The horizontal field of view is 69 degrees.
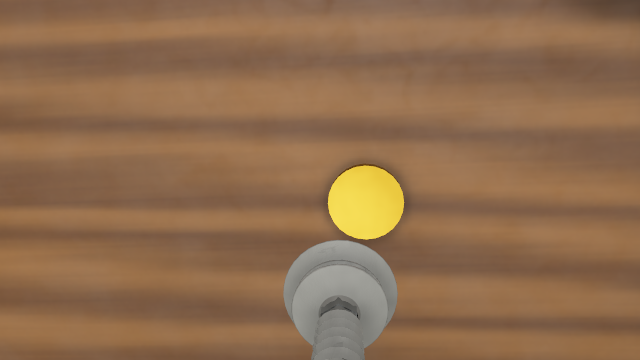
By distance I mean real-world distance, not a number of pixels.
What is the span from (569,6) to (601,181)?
0.125m

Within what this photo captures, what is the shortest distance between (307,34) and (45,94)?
209 mm

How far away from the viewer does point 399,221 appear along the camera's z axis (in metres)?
0.357

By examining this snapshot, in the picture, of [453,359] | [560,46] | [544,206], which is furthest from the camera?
[453,359]

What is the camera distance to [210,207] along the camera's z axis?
1.208ft

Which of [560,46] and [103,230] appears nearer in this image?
[560,46]

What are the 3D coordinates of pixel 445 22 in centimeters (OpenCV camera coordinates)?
(8.8, -11.0, 32.7)

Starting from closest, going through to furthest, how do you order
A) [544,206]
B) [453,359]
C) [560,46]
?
[560,46] < [544,206] < [453,359]

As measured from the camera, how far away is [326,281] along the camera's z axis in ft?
0.551

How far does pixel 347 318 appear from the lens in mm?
154

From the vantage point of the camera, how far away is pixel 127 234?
37.9 cm

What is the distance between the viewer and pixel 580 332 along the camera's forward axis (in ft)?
1.182

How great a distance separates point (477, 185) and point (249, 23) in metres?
0.204

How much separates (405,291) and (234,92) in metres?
0.201

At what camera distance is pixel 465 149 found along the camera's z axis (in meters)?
0.342

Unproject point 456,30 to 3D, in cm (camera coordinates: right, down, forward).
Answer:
(9.5, -10.4, 32.8)

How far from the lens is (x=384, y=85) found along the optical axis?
33.9 cm

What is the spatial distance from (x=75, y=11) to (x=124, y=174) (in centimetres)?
12.6

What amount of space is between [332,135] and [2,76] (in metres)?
0.260

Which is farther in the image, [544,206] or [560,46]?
[544,206]

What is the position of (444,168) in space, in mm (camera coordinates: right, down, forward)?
(92, -8, 346)

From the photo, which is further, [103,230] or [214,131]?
[103,230]

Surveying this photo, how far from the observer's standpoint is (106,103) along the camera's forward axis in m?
0.360
